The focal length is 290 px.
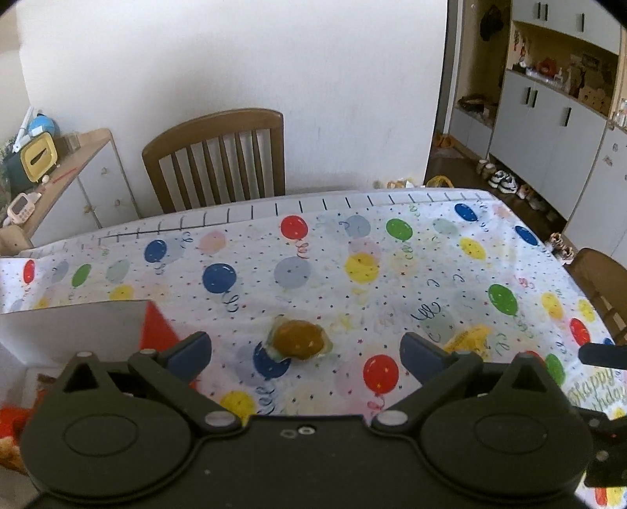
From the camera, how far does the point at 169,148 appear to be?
0.71 metres

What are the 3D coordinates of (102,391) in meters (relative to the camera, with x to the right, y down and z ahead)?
(-0.058, 0.035, 0.061)

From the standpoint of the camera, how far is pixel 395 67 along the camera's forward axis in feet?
2.72

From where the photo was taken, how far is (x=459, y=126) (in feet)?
7.33

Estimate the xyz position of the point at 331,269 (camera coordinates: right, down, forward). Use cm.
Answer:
(2.8, 0.4, 34.9)

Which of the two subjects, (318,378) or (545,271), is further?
(545,271)

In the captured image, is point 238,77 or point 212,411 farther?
point 238,77

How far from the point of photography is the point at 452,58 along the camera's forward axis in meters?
1.89

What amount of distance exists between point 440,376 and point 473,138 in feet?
8.95

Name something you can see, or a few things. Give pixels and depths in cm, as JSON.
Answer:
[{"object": "balloon-print tablecloth", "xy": [352, 242], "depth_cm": 38.2}, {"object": "brown wrapped snack", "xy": [298, 339], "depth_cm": 25.8}, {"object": "wooden chair", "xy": [220, 156], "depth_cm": 85.1}]

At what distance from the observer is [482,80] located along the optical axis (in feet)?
6.54

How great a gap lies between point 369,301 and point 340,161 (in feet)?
2.91

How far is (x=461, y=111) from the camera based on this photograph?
2123 millimetres

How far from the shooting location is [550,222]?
156.5 centimetres

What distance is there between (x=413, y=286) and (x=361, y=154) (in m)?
0.88

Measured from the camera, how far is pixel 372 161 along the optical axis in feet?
3.61

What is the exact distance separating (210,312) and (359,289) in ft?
0.55

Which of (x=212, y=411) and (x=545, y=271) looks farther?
(x=545, y=271)
